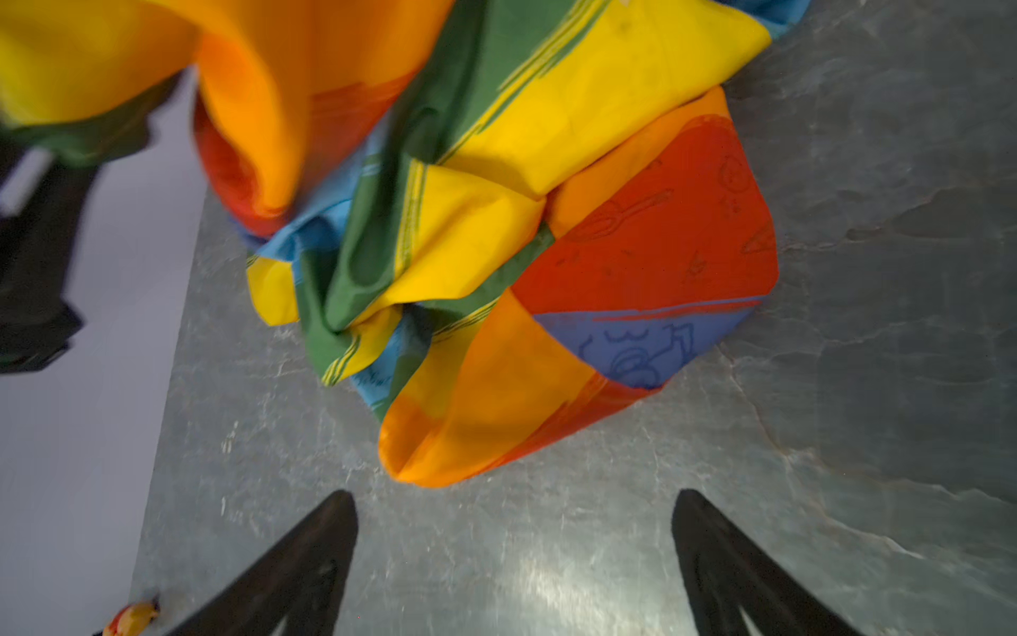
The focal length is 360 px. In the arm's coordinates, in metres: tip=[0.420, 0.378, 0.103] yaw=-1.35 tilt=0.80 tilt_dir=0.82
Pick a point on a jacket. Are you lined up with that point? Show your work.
Jacket: pixel (549, 221)
Where the gripper would land if it went straight down: (602, 449)
Gap right in the image ≈ -0.015 m
Gap up in the image ≈ 0.102 m
Image right, in the arm's axes = (cos(yaw), sin(yaw)) = (cos(-1.35), sin(-1.35)) = (0.219, -0.976)
Image up, in the arm's axes = (-sin(yaw), cos(yaw)) = (0.976, 0.219)
Move = gap right * image right + gap up * image up = -0.015 * (0.219, -0.976) + 0.102 * (0.976, 0.219) = (0.096, 0.037) m
Goal = tip + move = (0.420, 0.378) + (0.096, 0.037) = (0.516, 0.415) m
Distance to move = sqrt(0.096^2 + 0.037^2) = 0.103 m
Lined up (within 0.02 m)? 0.103 >= 0.02, so no
